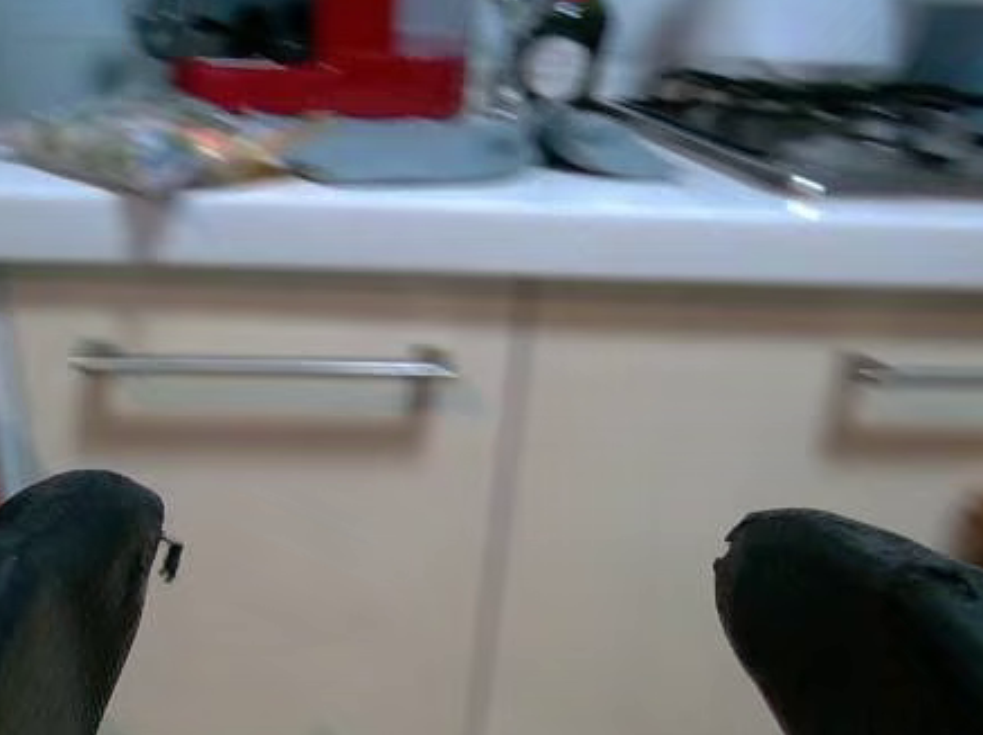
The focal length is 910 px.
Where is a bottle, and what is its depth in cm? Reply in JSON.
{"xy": [561, 48], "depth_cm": 85.7}
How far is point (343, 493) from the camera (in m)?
0.55
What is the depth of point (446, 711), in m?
0.64
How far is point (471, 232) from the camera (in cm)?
47.5
